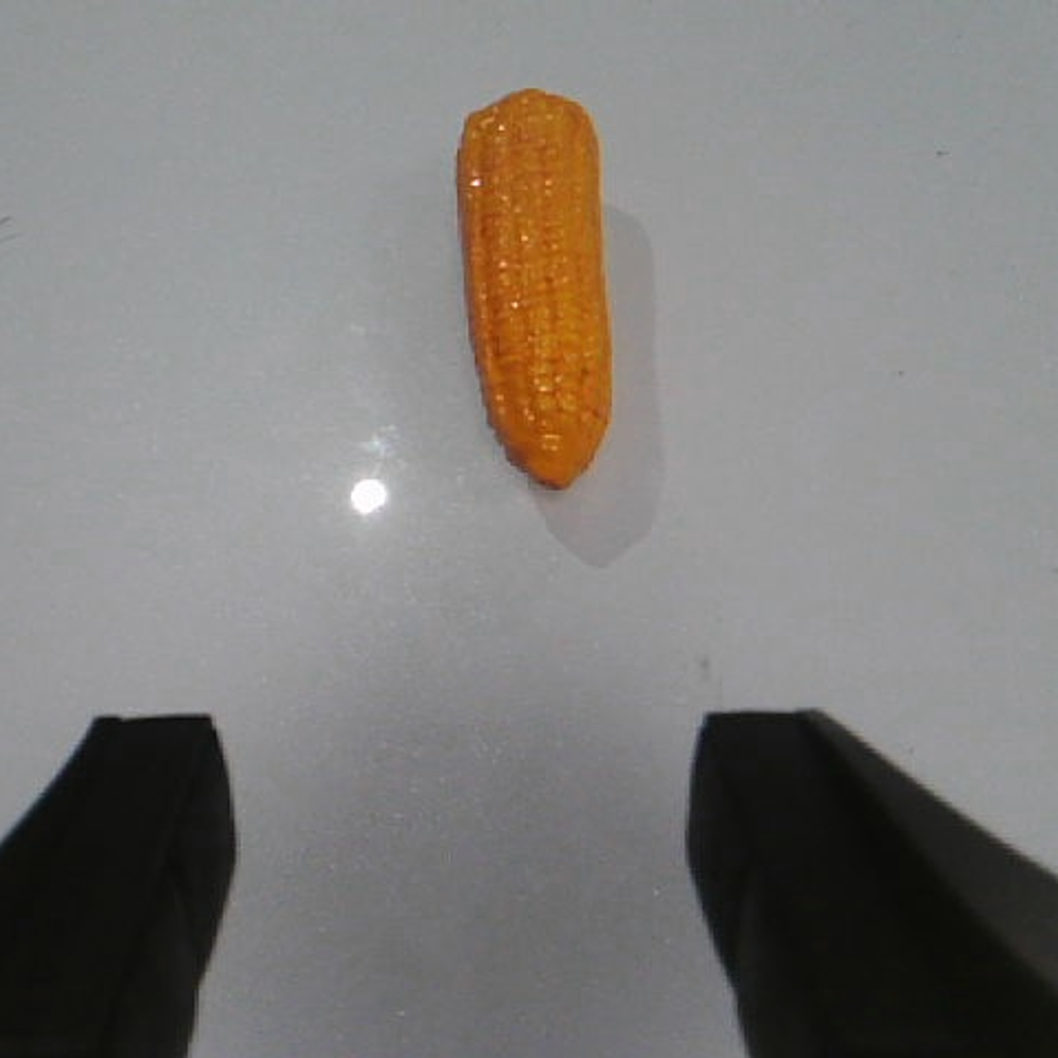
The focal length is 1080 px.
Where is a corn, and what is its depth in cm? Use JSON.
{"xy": [531, 177], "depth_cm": 33.0}
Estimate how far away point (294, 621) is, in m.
0.326
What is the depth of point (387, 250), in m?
0.387
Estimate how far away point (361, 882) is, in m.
0.286
